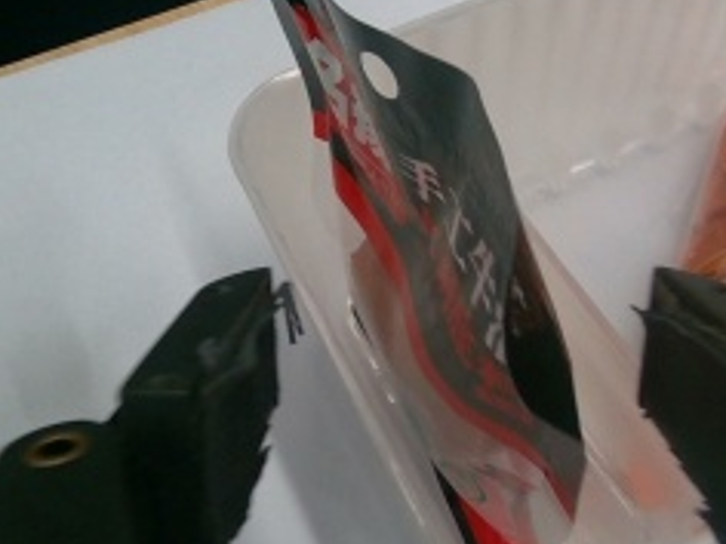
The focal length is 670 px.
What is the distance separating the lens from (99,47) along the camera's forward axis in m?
0.347

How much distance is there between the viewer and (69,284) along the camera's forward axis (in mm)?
264

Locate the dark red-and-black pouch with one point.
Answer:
(447, 296)

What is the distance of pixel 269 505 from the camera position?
208 mm

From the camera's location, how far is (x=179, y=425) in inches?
2.72

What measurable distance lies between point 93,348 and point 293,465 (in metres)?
0.088

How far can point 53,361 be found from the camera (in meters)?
0.246

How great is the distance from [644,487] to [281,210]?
13.6 centimetres

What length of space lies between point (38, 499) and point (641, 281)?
0.220 m

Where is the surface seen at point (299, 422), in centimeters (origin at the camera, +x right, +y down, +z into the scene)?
(-2.0, 5.0, 22.2)

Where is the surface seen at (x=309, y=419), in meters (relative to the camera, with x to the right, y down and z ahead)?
(-0.017, 0.049, 0.222)

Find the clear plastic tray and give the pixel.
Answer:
(616,112)

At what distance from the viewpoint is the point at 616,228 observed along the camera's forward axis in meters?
0.251

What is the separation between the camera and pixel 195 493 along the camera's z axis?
0.232 feet

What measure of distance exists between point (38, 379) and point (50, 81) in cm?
16.4

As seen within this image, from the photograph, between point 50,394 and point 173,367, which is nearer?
point 173,367

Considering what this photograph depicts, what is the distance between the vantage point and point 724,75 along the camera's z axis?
266 mm

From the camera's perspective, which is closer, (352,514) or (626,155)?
(352,514)

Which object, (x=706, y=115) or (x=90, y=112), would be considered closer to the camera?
(x=706, y=115)
